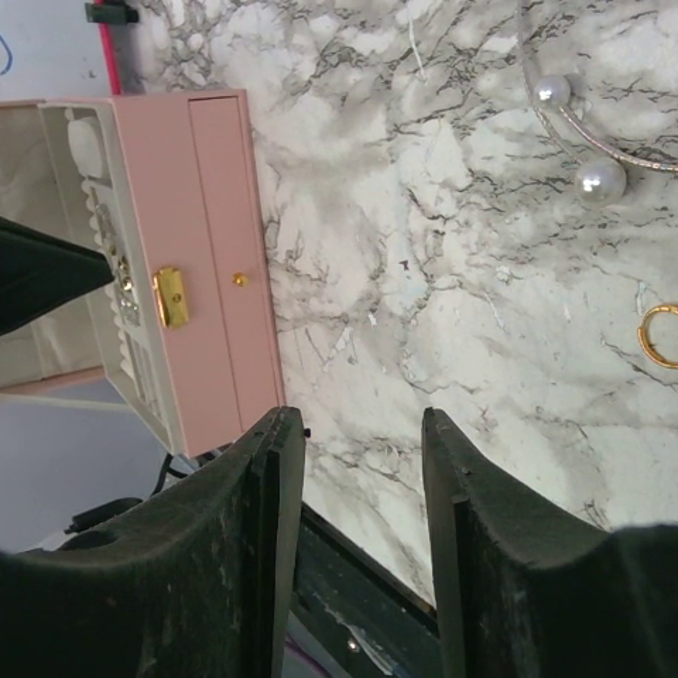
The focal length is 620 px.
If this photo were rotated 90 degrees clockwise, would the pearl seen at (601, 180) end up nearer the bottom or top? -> bottom
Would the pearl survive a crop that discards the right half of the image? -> no
